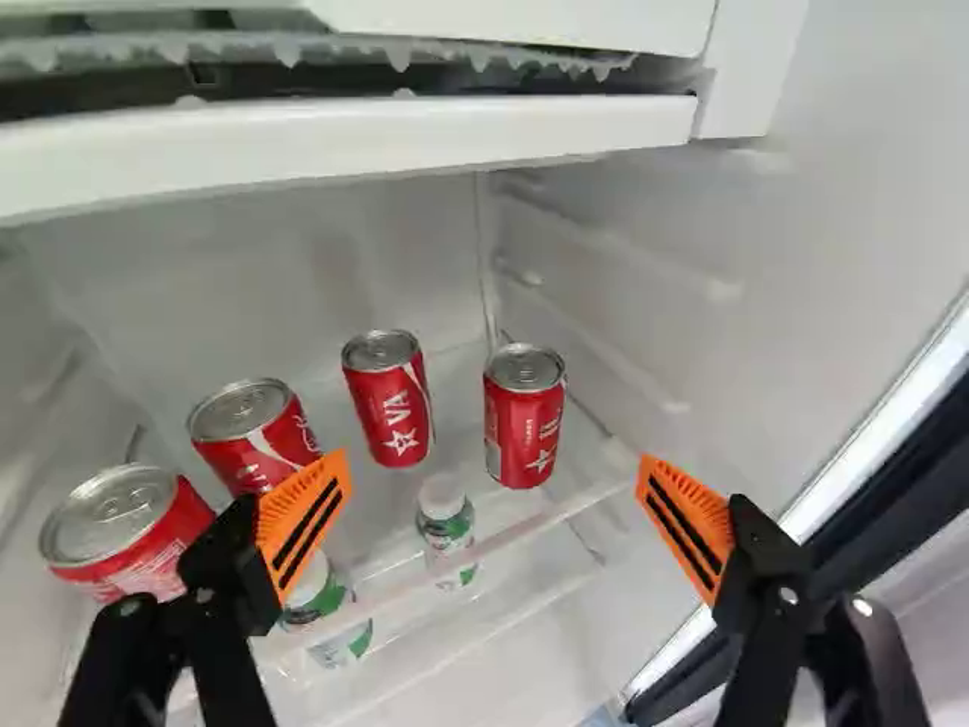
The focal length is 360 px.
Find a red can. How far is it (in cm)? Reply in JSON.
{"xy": [382, 359], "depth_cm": 25.2}
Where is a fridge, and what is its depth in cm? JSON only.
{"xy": [698, 197], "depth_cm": 19.3}
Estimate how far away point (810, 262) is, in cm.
15.8
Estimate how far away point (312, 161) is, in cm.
9.4
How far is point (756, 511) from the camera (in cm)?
12.4
